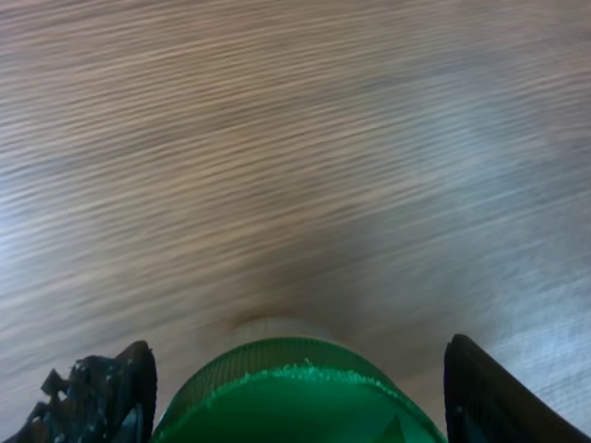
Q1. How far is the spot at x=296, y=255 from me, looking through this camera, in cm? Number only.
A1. 17.3

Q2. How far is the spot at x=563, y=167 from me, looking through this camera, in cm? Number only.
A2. 19.8

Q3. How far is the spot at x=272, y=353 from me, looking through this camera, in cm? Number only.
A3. 8.6

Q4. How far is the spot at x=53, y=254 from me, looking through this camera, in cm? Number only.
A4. 15.3

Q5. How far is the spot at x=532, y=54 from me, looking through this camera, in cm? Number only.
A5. 18.8

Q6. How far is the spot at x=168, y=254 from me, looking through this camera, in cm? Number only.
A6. 16.1

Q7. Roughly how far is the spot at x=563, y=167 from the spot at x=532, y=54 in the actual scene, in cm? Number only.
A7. 5.8

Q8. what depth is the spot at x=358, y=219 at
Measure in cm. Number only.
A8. 17.7

